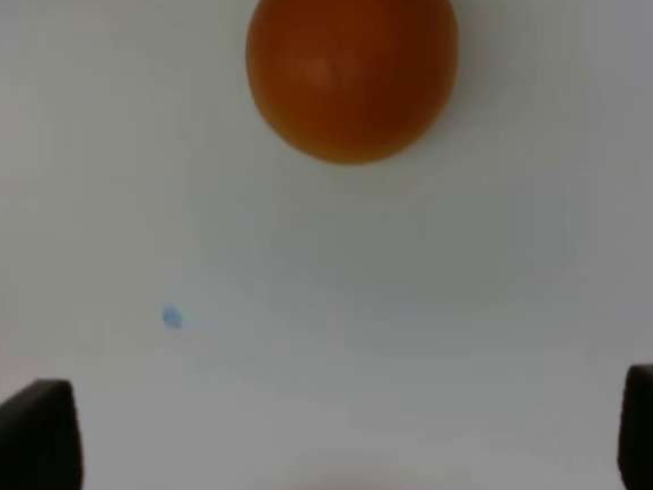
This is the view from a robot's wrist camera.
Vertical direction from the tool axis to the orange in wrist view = up
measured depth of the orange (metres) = 0.19
